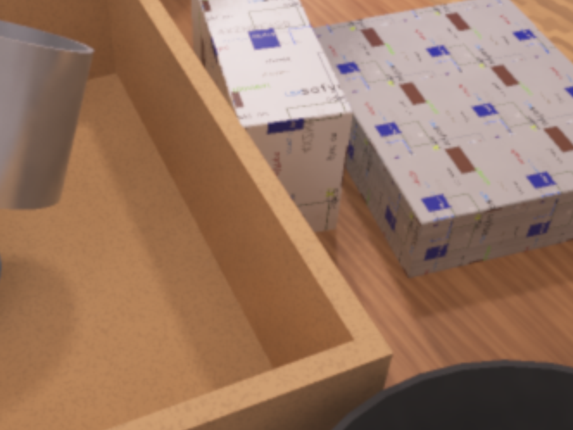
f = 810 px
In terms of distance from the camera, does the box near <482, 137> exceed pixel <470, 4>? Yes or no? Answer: No.
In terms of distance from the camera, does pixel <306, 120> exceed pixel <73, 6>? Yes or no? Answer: No.
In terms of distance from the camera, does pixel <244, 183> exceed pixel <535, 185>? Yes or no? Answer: No.
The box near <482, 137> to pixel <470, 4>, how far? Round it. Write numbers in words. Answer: Six inches.
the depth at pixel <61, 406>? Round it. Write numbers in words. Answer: Seventeen inches.
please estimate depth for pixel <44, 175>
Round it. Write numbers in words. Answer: Sixteen inches.
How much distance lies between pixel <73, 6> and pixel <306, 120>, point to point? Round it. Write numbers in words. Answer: Nine inches.
